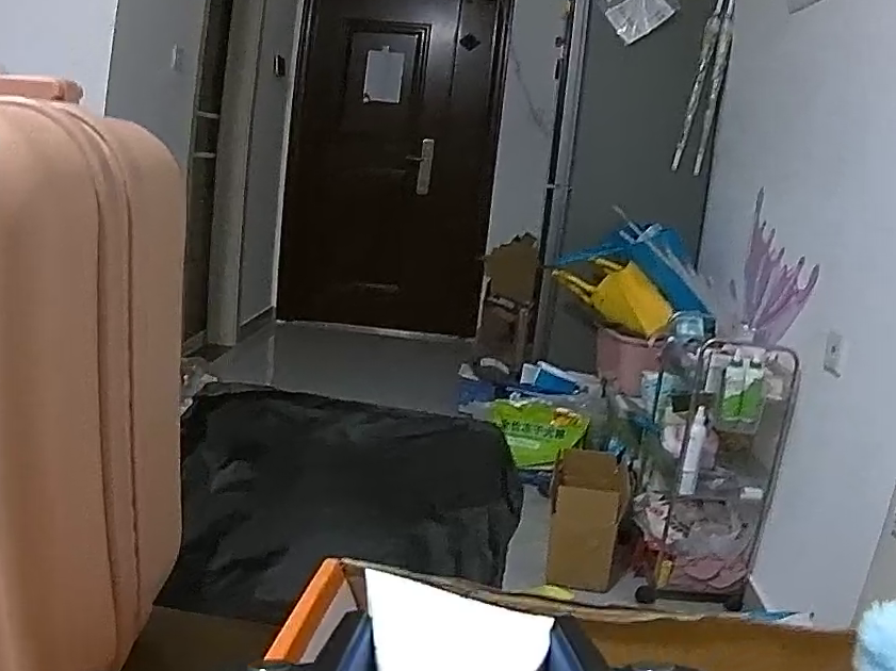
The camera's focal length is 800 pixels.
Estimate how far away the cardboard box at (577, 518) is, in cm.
194.8
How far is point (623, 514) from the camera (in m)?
2.111
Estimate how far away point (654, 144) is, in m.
2.585
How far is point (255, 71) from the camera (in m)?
3.461
